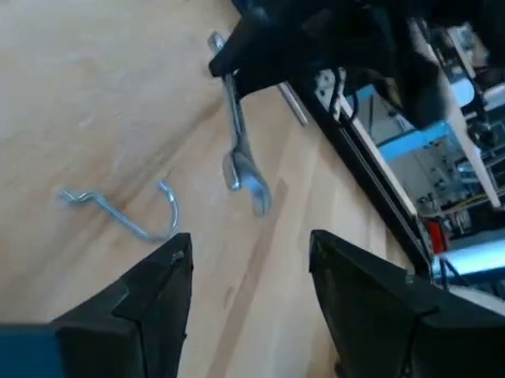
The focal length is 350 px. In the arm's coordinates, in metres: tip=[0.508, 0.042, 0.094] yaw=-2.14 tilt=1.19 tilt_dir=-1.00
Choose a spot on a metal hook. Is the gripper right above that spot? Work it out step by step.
Metal hook: at (76, 199)
Where the gripper would land: (90, 314)
Gap right in the picture ≈ -0.022 m
Gap up in the picture ≈ 0.053 m
Picture right, in the arm's axes = (cos(yaw), sin(yaw)) = (cos(-2.14), sin(-2.14)) = (-0.539, -0.842)
Picture up, in the arm's axes = (-sin(yaw), cos(yaw)) = (0.842, -0.539)
Move = gap right × picture right + gap up × picture up = -0.022 × (-0.539, -0.842) + 0.053 × (0.842, -0.539) = (0.056, -0.010) m
New position = tip + move = (0.508, 0.042) + (0.056, -0.010) = (0.564, 0.032) m
Length of the move = √(0.056² + (-0.010)²) = 0.057 m
Lined up (within 0.02 m)? 0.057 ≥ 0.02, so no
